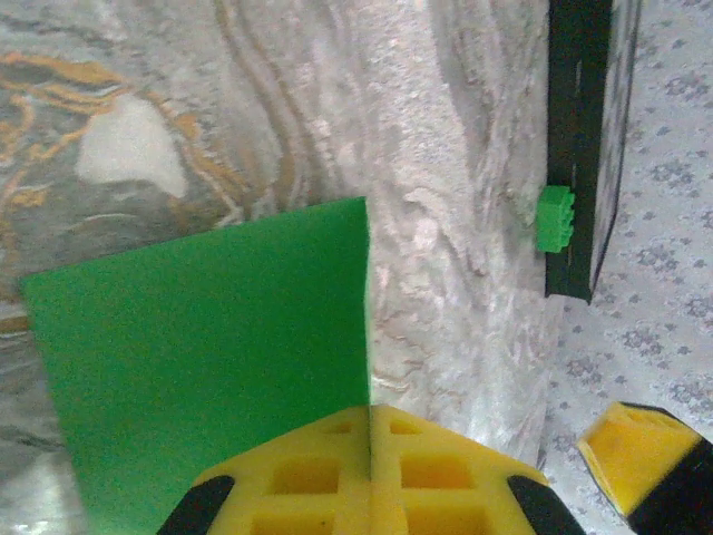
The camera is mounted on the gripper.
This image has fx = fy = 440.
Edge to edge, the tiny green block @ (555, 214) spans 1.3 inches.
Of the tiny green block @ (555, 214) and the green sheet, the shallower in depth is the green sheet.
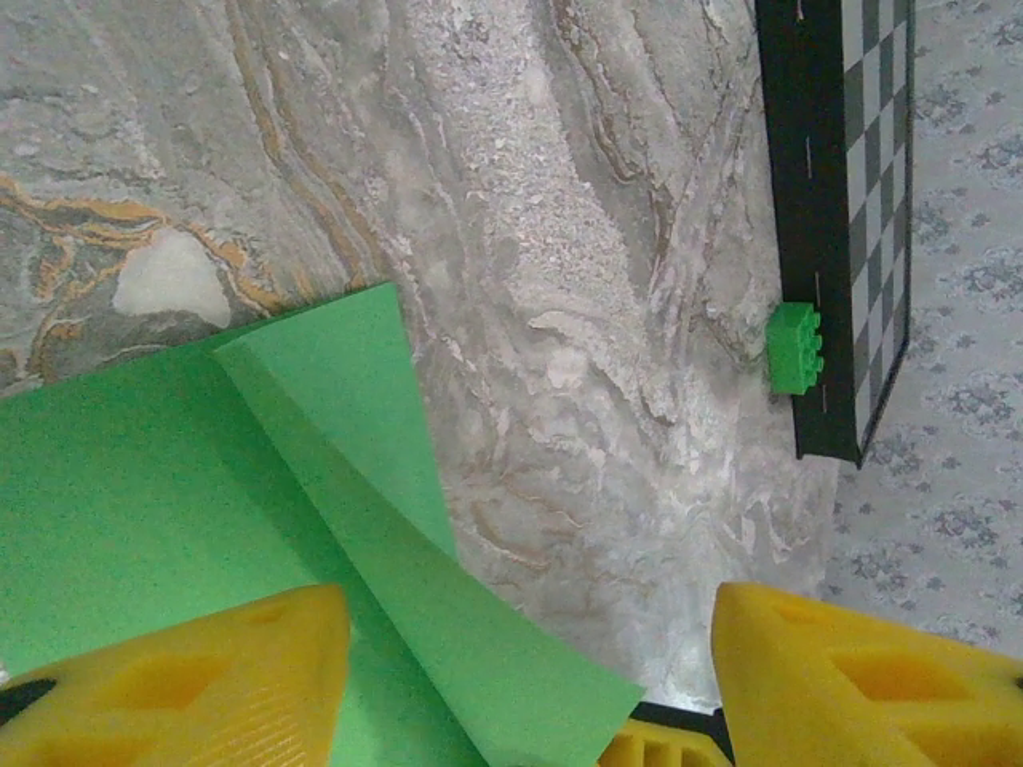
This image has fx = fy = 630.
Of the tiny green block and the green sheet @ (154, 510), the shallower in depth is the green sheet.
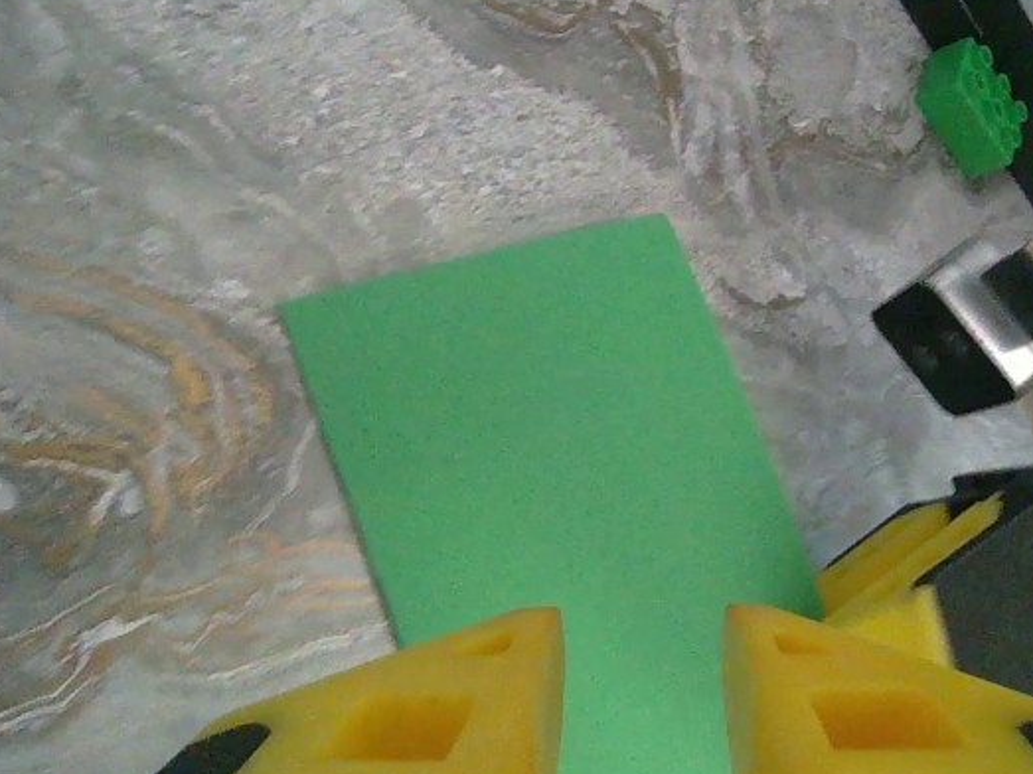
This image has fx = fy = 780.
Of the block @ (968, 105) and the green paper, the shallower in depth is the green paper.
